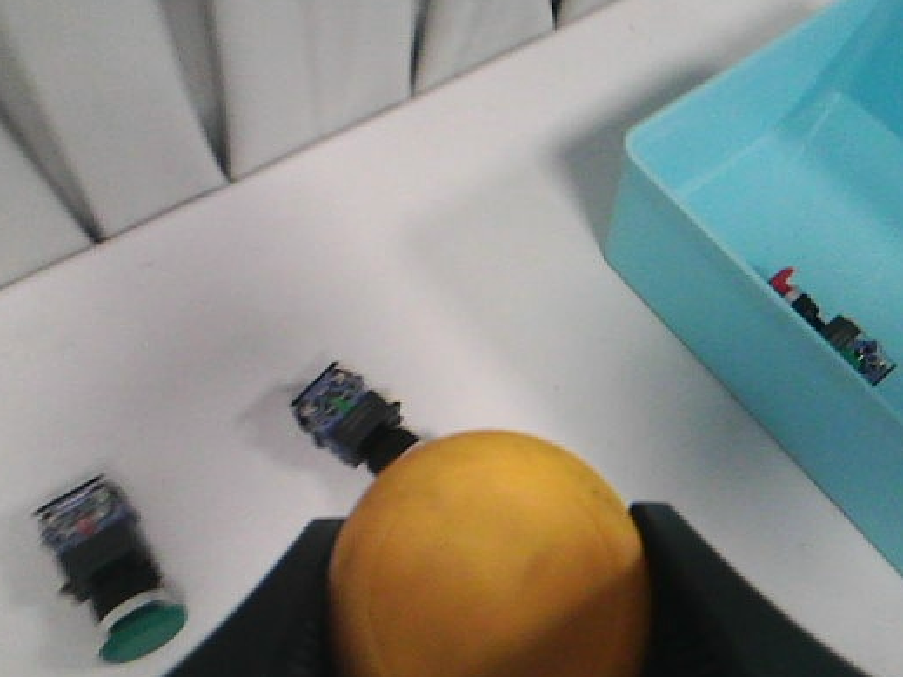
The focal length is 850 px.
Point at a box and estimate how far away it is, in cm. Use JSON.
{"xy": [879, 154], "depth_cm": 54.4}
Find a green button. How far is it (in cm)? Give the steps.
Pixel: (152, 623)
Edges: (133, 613), (152, 650)
Size in the image = √((152 − 133)² + (650 − 613)²) = 42 px
Real size ≈ 1.9 cm
Distance = focal length × real size / size in the image = 850 × 1.9 / 42 = 38.5 cm
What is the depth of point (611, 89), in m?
0.55
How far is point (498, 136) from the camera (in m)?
0.53
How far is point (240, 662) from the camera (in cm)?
7.3
